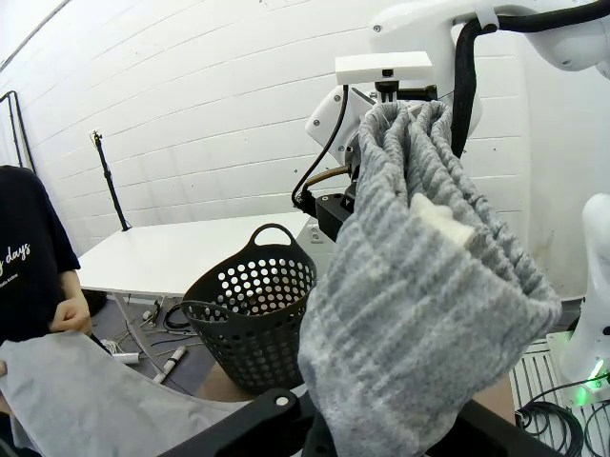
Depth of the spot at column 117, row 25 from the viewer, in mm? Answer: 1738 mm
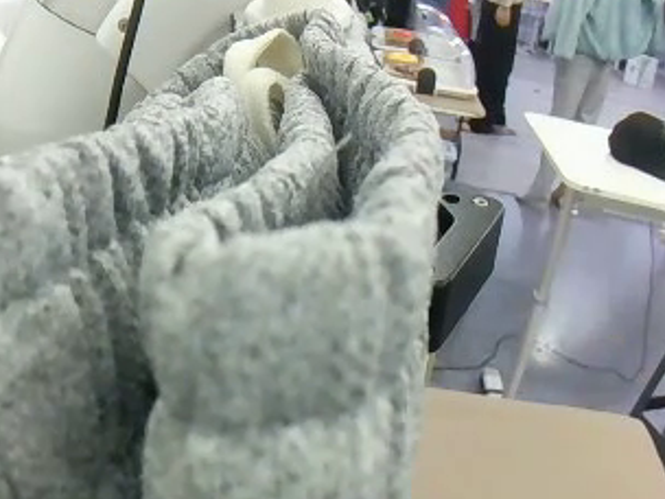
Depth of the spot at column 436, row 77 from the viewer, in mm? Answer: 2317 mm
